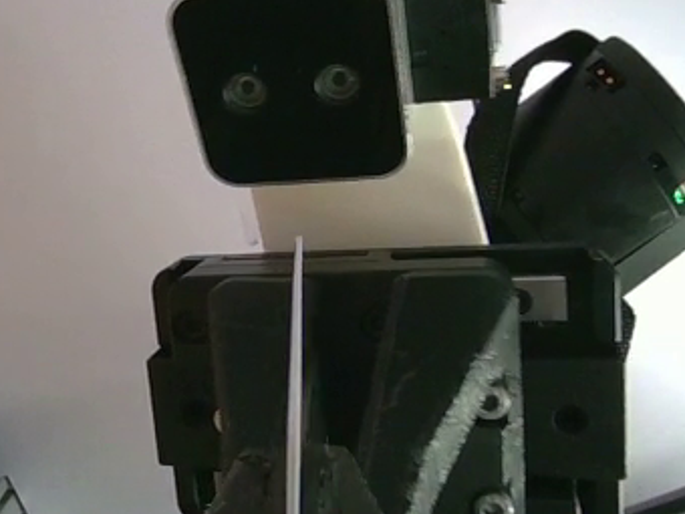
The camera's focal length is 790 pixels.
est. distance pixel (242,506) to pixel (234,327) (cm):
6.5
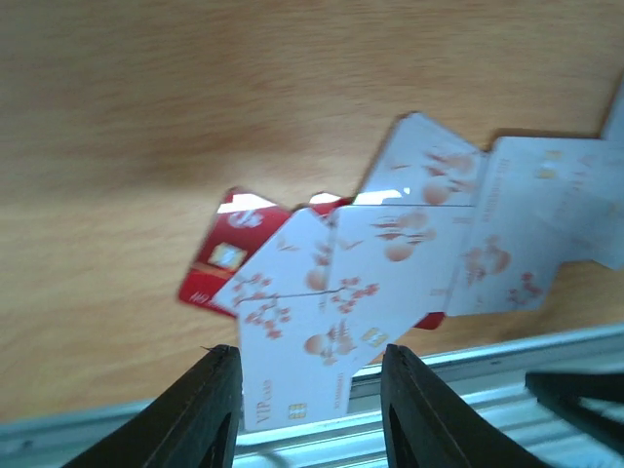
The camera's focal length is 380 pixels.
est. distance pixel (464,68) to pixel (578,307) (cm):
15.3
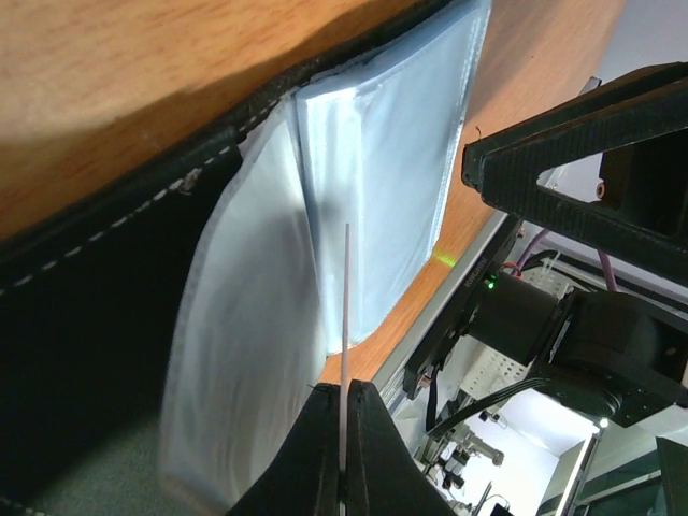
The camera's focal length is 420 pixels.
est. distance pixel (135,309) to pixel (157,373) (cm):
1.8
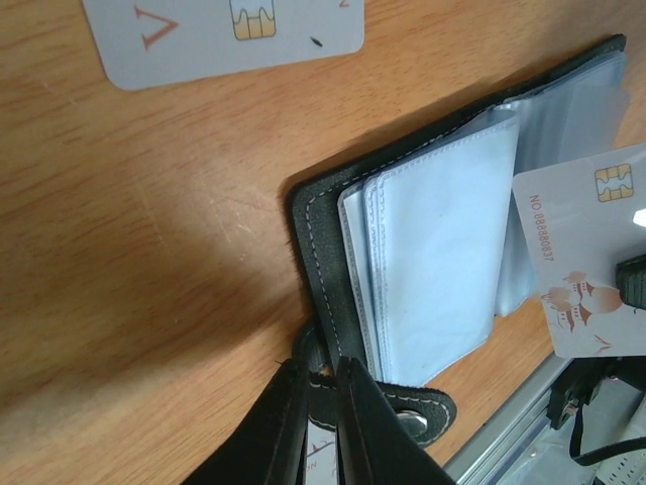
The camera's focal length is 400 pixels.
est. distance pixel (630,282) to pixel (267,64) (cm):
12.8
